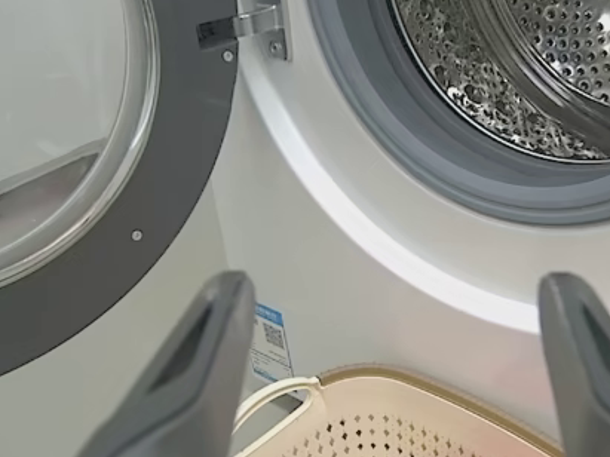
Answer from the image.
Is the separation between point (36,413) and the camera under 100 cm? yep
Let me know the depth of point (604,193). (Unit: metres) Approximately 0.443 m.
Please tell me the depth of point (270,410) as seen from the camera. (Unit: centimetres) That's 62.2 cm.
